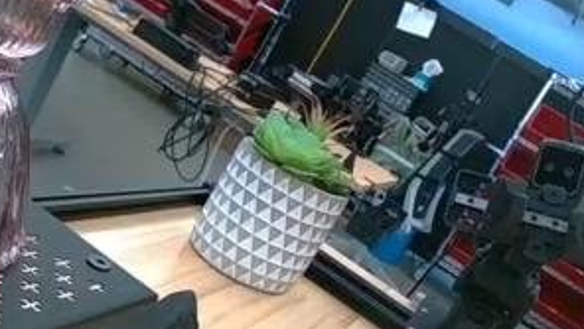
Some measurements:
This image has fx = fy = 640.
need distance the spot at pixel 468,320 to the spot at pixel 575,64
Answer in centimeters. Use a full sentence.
The segment joining the spot at pixel 468,320 and the spot at pixel 575,64 has a length of 461 cm.

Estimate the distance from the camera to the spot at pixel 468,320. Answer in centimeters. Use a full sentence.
The estimated depth of the spot at pixel 468,320 from the camera is 73 cm.

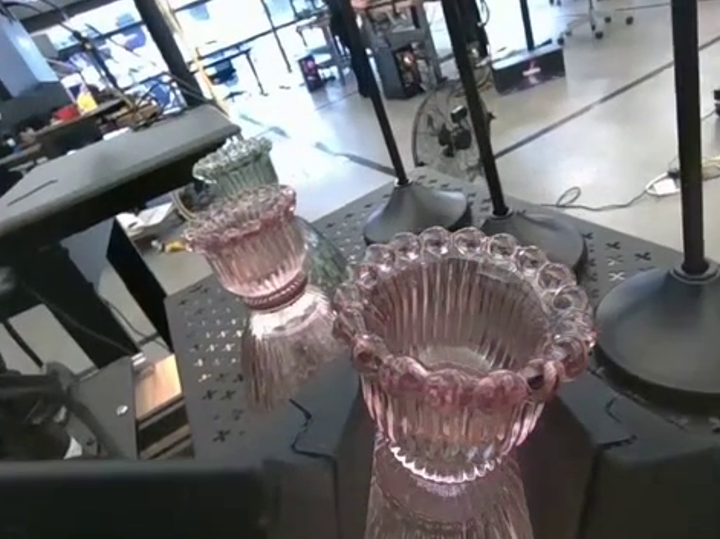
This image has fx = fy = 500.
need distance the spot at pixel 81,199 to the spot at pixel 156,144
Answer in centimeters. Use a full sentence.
The segment joining the spot at pixel 81,199 and the spot at pixel 156,144 has a length of 18 cm.

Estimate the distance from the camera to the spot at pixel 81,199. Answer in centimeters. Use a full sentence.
The estimated depth of the spot at pixel 81,199 from the camera is 80 cm.

